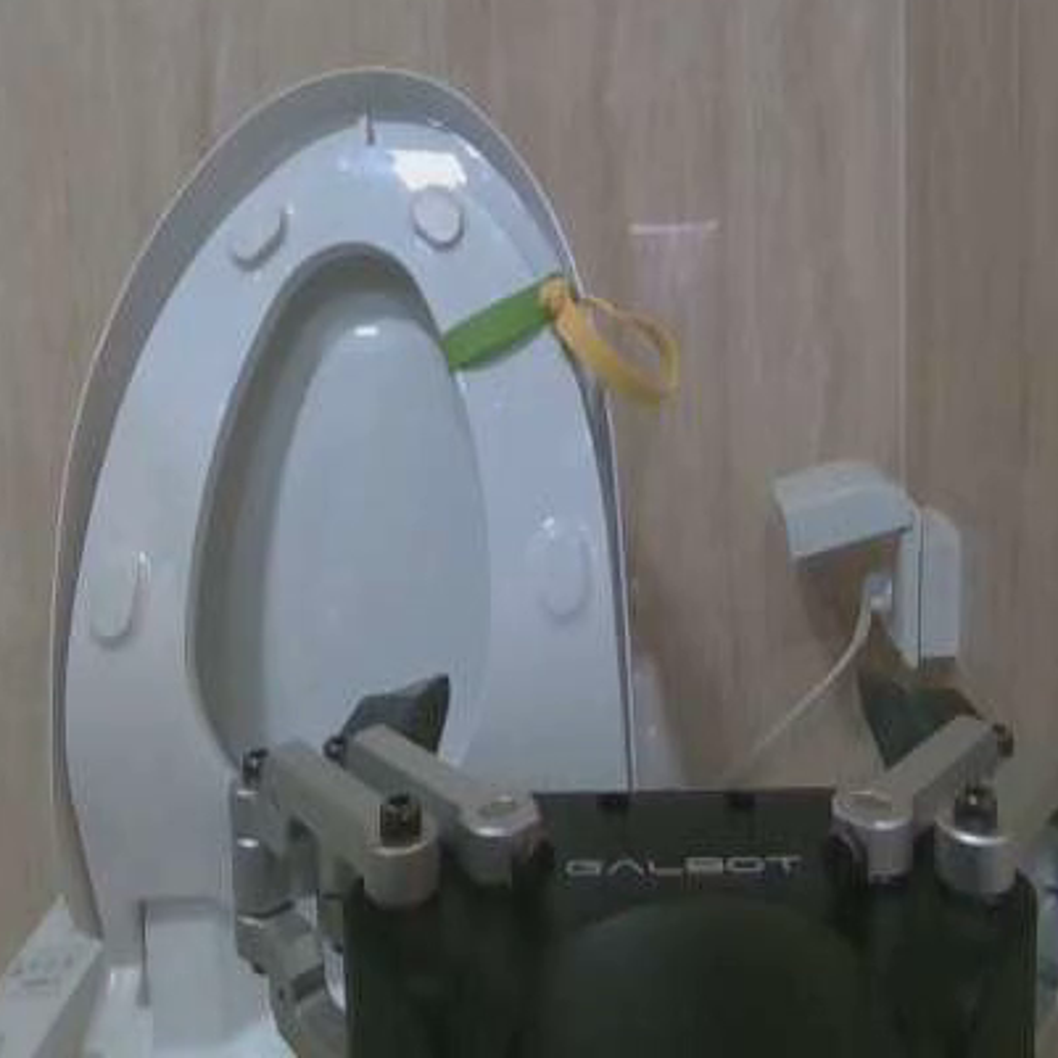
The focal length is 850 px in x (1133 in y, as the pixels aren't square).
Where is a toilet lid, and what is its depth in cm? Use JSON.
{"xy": [315, 518], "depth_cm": 60.6}
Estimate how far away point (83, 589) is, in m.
0.551
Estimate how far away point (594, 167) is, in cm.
87.1
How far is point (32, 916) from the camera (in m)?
0.899
